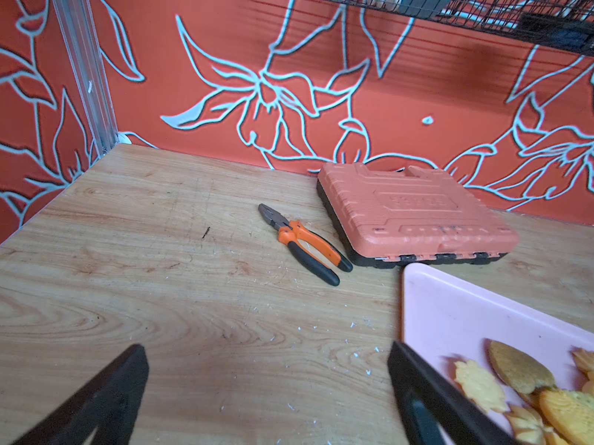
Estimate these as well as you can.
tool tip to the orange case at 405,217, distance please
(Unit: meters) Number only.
0.338
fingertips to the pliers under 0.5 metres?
yes
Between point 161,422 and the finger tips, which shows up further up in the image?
the finger tips
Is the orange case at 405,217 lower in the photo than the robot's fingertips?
no
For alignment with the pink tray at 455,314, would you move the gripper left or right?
right
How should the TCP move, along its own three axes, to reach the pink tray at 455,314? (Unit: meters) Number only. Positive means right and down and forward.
[0.242, 0.161, 0.168]
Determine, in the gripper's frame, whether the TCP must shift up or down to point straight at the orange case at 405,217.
down
